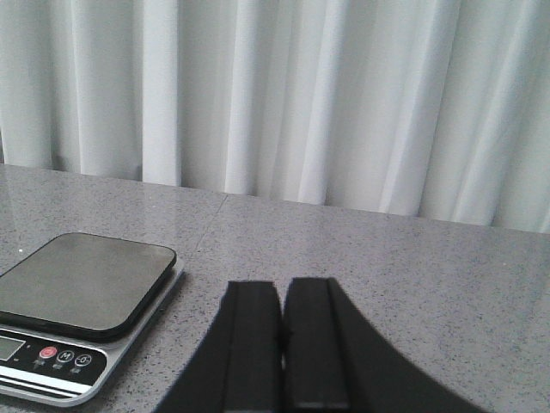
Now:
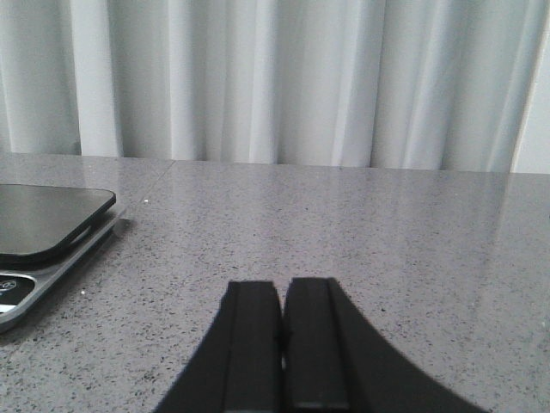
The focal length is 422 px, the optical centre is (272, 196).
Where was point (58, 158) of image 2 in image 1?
[122, 184]
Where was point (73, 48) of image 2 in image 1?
[143, 83]
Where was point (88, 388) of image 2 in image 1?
out of view
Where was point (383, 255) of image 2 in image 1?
[423, 344]
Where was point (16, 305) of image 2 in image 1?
[92, 385]
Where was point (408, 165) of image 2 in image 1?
[458, 218]
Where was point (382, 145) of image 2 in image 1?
[433, 195]
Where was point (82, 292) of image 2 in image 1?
[144, 362]
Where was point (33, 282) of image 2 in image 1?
[105, 358]
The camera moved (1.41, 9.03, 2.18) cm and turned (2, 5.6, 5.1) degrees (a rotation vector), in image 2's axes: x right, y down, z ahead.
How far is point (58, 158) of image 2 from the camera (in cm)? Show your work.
Match in image 1: (122, 184)
Lens distortion: small
Without the rotation = (122, 184) rotated by (-2, -5.6, -5.1) degrees = (74, 214)
Parallax in y = 214 - 158 = 56 px
Pixels from centre = 214 - 196 = 18 px
Depth = (focal length * move down - pixels from centre * move ahead) / parallax = (422 * 9.03 - 18 * 2.18) / 56 = (3810.66 - 39.24) / 56 = 3771.42 / 56 = 67.3 cm
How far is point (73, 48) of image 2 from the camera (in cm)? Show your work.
Match in image 1: (143, 83)
Lens distortion: small
Without the rotation = (143, 83) rotated by (-2, -5.6, -5.1) degrees = (88, 109)
Parallax in y = 109 - 48 = 61 px
Pixels from centre = 109 - 196 = -87 px
Depth = (focal length * move down - pixels from centre * move ahead) / parallax = (422 * 9.03 - (-87) * 2.18) / 61 = (3810.66 - (-189.66)) / 61 = 4000.32 / 61 = 65.6 cm
